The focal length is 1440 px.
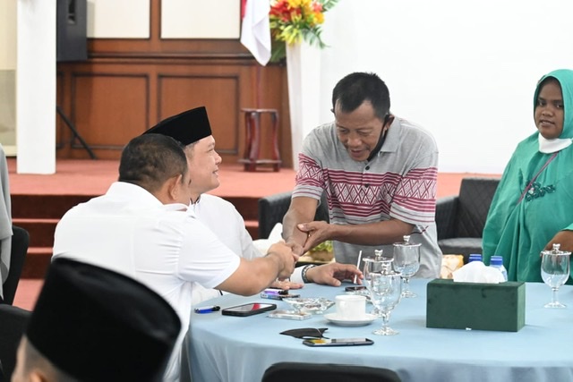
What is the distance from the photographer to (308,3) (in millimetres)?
13120

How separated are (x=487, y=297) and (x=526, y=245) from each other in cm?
166

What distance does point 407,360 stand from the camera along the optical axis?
3462 mm

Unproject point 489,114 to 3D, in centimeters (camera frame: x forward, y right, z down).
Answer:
(1373, 194, -74)

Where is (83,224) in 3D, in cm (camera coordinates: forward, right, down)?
(381, -54, 9)

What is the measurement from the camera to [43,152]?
1238 cm

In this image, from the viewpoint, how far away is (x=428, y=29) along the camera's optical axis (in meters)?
13.8

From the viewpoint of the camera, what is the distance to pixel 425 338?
3.79 m

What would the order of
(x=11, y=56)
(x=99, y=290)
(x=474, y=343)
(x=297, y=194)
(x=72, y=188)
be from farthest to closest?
(x=11, y=56) → (x=72, y=188) → (x=297, y=194) → (x=474, y=343) → (x=99, y=290)

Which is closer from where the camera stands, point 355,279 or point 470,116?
point 355,279

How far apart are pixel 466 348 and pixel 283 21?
9.96 metres

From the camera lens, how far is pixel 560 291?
4853 mm

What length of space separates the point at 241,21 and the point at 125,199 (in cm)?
1051

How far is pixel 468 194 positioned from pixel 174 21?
5.05 m

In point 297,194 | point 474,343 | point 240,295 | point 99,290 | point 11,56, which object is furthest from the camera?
point 11,56

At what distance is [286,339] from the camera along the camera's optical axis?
3.76 metres

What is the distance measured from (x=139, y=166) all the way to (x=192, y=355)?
551 millimetres

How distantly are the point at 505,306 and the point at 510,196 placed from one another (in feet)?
6.08

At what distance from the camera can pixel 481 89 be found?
13.8 metres

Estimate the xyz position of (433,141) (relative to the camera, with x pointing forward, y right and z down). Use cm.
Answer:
(524, 54, -18)

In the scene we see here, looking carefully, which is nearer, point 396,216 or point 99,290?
point 99,290

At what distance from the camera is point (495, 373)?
11.2 feet

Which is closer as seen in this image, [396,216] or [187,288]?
[187,288]
